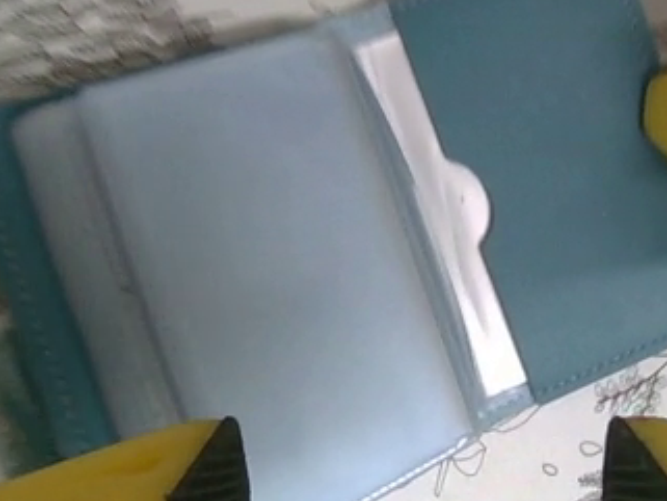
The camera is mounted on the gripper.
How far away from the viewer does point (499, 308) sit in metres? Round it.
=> 0.19 metres
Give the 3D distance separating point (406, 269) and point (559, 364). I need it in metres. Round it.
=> 0.05 metres
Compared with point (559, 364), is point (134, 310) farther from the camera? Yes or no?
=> No
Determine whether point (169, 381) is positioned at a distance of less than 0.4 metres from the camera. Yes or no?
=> Yes
